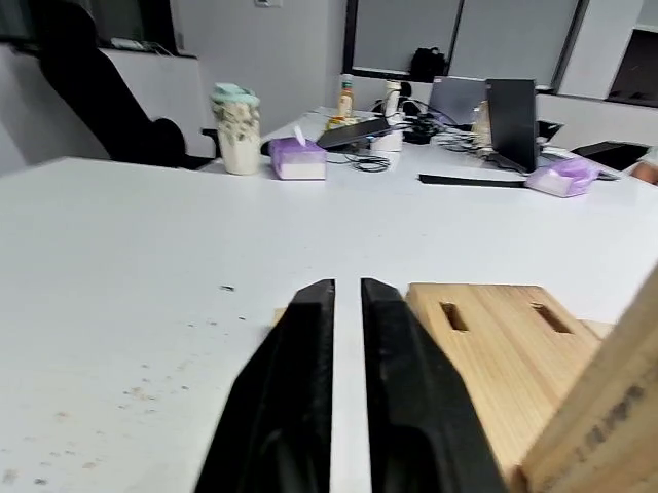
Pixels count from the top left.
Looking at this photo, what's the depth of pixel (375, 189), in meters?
Around 0.625 m

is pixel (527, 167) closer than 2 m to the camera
Yes

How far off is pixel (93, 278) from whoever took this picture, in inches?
Around 11.7 in

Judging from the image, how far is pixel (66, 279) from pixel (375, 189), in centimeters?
Around 49.6 cm

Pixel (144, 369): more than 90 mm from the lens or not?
Yes

